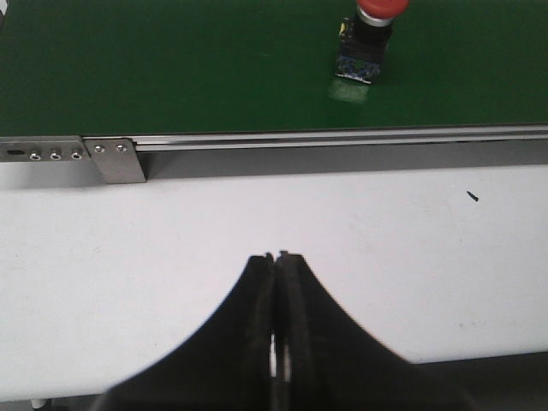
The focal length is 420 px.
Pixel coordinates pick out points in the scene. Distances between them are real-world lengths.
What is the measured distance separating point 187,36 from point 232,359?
13.40 inches

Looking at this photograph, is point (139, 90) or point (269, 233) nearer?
point (139, 90)

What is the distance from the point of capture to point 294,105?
340mm

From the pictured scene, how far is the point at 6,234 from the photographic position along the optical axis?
1.112ft

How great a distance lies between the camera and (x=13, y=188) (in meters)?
0.357

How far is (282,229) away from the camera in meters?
0.363

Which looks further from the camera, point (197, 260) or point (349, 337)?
point (197, 260)

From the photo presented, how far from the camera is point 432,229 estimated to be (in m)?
0.375

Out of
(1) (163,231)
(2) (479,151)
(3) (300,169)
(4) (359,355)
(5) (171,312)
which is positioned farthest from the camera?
(2) (479,151)

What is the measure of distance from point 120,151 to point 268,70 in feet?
0.449

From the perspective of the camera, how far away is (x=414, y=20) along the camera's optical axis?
15.63 inches

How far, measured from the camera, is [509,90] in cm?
36.7

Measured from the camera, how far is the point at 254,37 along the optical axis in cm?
37.0

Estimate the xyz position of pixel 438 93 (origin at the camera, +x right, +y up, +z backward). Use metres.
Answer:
(0.139, 0.079, -0.359)

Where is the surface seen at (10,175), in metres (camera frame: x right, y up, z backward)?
(-0.226, 0.010, -0.362)

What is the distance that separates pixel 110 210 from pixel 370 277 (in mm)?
225

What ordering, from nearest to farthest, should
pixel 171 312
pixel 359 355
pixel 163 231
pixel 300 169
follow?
pixel 359 355, pixel 171 312, pixel 163 231, pixel 300 169

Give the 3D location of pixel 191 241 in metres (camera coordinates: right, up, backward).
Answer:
(-0.070, -0.045, -0.350)

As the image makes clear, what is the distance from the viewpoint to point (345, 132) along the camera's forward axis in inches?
13.13

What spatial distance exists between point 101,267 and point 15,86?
153 millimetres

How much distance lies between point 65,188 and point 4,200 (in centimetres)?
4.8

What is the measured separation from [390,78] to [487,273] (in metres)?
0.186
